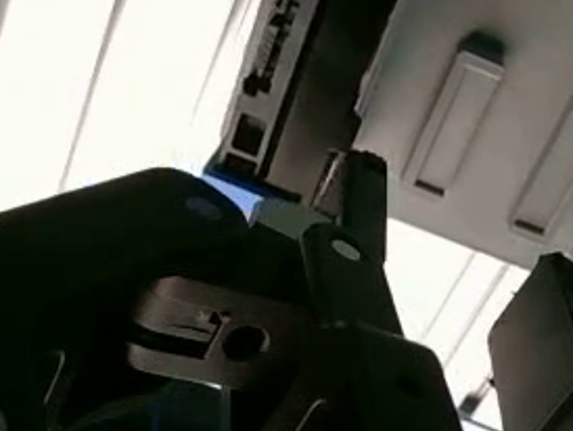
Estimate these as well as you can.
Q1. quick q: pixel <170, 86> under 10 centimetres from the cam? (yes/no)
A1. no

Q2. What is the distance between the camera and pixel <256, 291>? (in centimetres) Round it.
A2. 11 centimetres

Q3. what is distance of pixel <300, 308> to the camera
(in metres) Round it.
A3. 0.11 metres

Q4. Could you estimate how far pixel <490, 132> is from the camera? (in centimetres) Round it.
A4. 31 centimetres

